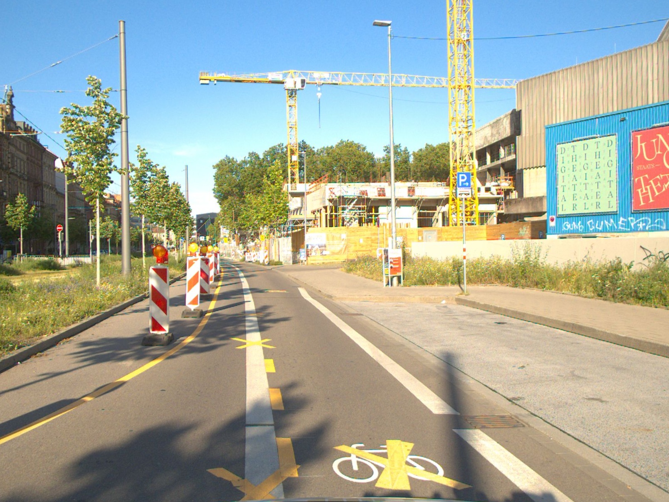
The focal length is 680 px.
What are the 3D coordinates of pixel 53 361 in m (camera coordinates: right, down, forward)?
(-3.71, 1.39, 8.87)

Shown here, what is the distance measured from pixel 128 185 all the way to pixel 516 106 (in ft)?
179

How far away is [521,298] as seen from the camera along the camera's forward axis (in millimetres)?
15987

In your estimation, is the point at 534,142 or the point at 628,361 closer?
the point at 628,361

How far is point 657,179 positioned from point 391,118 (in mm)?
20836

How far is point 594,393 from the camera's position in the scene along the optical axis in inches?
279

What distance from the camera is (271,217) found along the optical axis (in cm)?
6027

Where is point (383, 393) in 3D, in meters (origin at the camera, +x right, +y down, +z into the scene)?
(0.53, 1.45, 7.24)

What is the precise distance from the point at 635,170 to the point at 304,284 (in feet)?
71.0

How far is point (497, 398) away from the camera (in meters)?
7.05

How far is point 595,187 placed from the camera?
133 ft

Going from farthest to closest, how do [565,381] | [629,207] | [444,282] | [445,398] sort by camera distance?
1. [629,207]
2. [444,282]
3. [565,381]
4. [445,398]

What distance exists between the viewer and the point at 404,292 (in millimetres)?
19727

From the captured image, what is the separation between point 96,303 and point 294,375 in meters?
8.56

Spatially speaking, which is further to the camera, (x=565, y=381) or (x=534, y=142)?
(x=534, y=142)

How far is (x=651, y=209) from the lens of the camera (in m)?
37.5

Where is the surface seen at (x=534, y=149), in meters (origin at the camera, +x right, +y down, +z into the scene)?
(20.68, -10.01, 69.98)

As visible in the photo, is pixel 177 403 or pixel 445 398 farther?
pixel 445 398

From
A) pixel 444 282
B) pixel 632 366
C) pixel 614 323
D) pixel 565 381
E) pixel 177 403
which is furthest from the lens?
pixel 444 282

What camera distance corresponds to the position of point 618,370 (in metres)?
8.11

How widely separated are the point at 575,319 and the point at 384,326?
3568 mm

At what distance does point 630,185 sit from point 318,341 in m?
32.8

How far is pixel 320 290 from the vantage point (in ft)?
77.3
